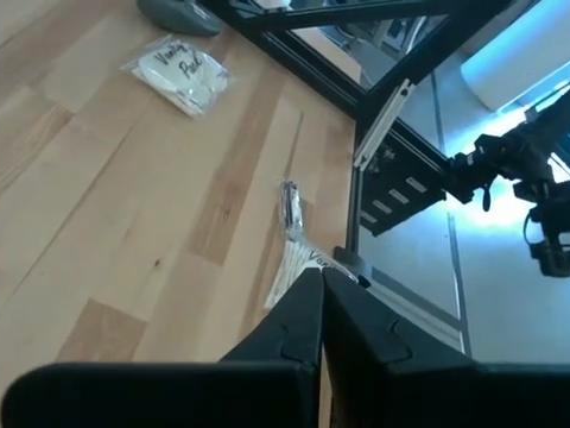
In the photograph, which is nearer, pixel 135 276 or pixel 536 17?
pixel 135 276

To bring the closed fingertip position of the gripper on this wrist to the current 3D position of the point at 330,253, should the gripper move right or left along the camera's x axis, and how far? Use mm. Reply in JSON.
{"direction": "right", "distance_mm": 42}

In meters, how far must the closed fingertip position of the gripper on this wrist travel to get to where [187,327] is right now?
0.234

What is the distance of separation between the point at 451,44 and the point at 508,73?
389.6 centimetres

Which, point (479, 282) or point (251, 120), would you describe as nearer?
point (251, 120)

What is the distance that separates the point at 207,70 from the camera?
1.429ft

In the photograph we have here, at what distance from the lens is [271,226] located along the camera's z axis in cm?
41.9

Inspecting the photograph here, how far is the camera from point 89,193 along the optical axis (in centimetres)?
31.9

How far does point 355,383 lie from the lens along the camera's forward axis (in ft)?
0.234

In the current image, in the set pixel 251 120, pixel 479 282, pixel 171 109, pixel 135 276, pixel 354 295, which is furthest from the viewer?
pixel 479 282

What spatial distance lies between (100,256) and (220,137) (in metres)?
0.197

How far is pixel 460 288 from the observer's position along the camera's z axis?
88.54 inches

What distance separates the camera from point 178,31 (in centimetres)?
48.0

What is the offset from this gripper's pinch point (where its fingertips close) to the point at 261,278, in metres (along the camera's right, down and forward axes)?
(-0.035, 0.043, 0.269)

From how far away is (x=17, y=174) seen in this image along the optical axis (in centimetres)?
29.3

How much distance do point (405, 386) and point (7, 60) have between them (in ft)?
1.355

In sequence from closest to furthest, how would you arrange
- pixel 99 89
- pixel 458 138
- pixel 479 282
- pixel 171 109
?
1. pixel 99 89
2. pixel 171 109
3. pixel 479 282
4. pixel 458 138

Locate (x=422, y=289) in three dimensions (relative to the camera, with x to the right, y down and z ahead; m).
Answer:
(0.729, 0.401, 2.025)

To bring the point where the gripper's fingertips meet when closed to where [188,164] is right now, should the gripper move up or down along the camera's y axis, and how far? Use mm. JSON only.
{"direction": "up", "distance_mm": 70}

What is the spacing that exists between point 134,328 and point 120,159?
153 mm

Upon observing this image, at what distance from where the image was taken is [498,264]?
2683mm

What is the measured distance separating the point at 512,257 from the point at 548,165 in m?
2.658

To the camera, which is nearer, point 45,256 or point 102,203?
point 45,256

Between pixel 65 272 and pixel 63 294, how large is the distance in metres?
0.016

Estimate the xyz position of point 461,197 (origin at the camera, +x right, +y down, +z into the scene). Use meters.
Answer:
(0.331, -0.030, 0.714)

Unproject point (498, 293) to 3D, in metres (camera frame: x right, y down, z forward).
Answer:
(1.404, 0.521, 2.491)

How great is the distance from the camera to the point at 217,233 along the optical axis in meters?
0.375
